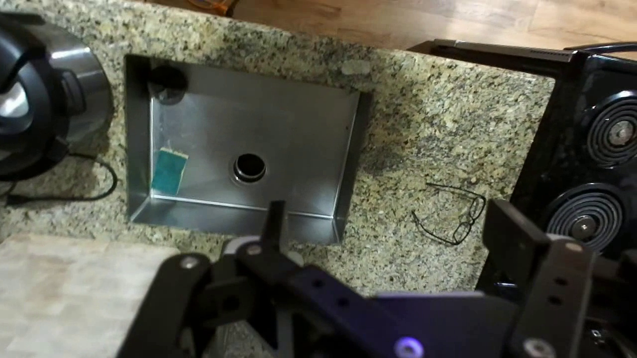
What depth does the camera see the surface at (414,251) at (mm)?
=> Somewhere near 981 millimeters.
is the stove closer than 440 millimeters to the camera
True or false?
=> false
What distance separates the surface at (344,189) from the camera (mm)?
=> Looks like 992 millimeters.
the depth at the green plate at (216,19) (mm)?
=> I don't see any green plate in this image.
